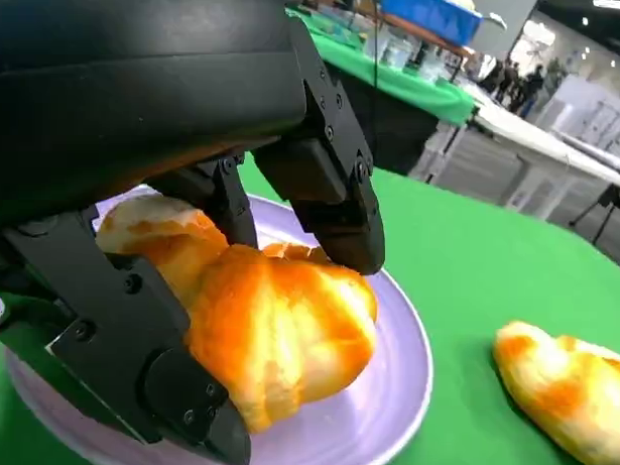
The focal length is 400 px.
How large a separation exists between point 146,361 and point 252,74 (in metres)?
0.062

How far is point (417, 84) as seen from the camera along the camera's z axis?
88.3 centimetres

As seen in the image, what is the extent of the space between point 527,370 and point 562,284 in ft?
0.761

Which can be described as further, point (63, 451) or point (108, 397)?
point (63, 451)

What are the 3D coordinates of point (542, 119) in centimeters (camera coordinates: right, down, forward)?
(315.1, -153.5, 530.0)

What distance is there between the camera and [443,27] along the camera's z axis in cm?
91.7

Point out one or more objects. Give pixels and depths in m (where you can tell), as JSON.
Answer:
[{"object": "bread", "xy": [273, 328]}, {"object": "plate", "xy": [389, 415], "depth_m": 0.169}]

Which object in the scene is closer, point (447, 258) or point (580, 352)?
point (580, 352)

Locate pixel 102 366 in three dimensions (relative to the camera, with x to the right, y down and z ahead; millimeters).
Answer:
(-39, 26, 75)

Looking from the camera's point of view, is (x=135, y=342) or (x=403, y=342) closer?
(x=135, y=342)

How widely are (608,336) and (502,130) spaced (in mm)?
847

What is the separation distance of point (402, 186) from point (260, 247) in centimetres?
28.4

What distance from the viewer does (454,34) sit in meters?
0.924

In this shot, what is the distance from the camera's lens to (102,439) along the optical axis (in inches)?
4.71

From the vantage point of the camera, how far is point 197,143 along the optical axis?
0.069m

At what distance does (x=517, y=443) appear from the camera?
0.659 feet

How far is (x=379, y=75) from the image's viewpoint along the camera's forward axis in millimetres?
864

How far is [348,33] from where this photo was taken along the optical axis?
1.082 meters
